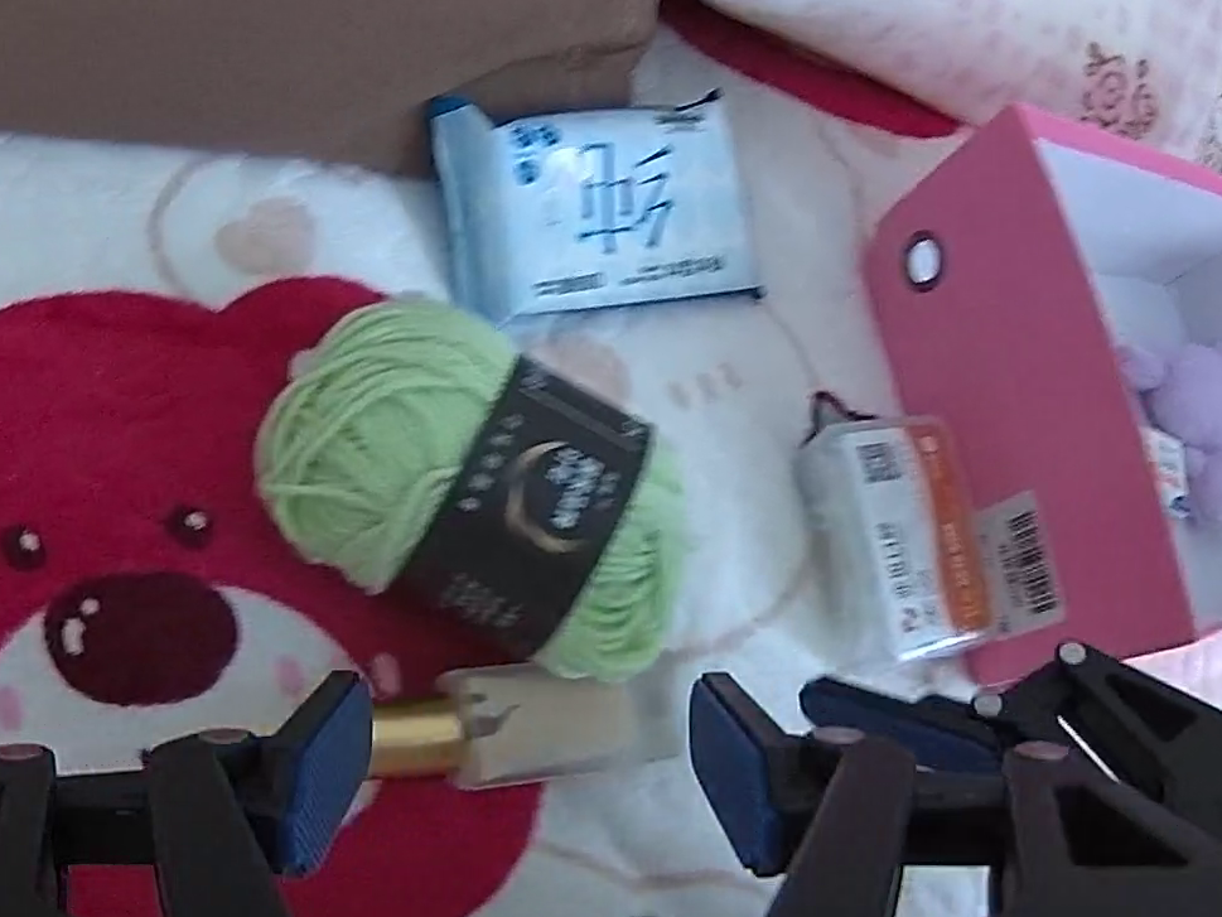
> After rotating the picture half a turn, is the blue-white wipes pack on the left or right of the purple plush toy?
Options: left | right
right
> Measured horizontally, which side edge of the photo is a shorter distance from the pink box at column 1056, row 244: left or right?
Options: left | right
right
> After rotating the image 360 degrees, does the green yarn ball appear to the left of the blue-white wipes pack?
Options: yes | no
yes
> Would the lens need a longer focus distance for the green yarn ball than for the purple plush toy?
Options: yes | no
no
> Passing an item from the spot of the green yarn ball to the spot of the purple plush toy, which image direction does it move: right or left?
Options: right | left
right
